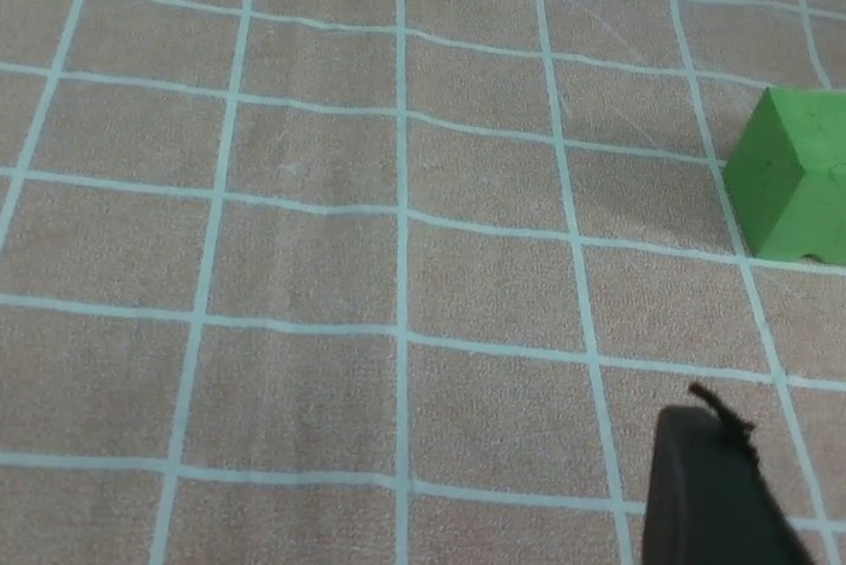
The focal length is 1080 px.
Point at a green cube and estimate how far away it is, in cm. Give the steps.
Pixel: (823, 175)
Opposite edges: (817, 260), (831, 91)
Size in pixels = sqrt((831 - 817)^2 + (260 - 91)^2) = 170 px
Actual size: about 4.4 cm
Distance = focal length * actual size / size in pixels = 1080 * 4.4 / 170 = 28.0 cm
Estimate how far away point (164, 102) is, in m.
0.290
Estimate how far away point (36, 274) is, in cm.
24.3
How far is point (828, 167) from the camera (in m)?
0.263
